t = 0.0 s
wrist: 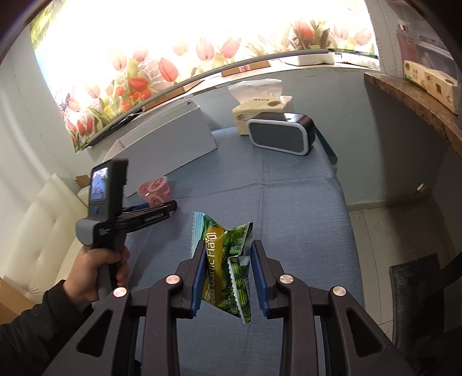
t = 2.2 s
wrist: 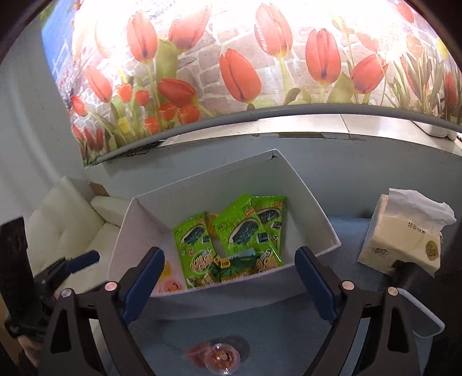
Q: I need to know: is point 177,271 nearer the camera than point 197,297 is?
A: No
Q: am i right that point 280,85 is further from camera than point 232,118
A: No
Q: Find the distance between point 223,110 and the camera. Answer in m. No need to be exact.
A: The depth is 0.31 metres.
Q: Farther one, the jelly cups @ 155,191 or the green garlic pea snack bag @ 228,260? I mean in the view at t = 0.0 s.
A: Farther: the jelly cups
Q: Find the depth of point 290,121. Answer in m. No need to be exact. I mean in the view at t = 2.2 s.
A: Around 0.34 metres.
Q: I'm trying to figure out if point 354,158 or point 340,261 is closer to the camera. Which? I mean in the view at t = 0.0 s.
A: point 340,261
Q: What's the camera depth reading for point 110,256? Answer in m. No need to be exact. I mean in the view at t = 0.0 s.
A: Close to 0.18 metres.
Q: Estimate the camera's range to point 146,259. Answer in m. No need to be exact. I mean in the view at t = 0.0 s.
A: Roughly 0.27 metres.
